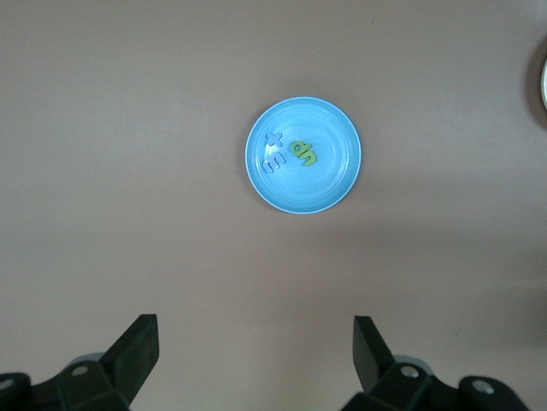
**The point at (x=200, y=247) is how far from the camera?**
62.5 cm.

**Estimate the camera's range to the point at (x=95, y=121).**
58.6 cm.

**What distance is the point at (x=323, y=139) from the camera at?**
58.1 cm.

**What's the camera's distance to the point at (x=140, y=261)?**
62.9 cm.

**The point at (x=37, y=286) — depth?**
63.7 cm.

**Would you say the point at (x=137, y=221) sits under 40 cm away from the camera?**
No.

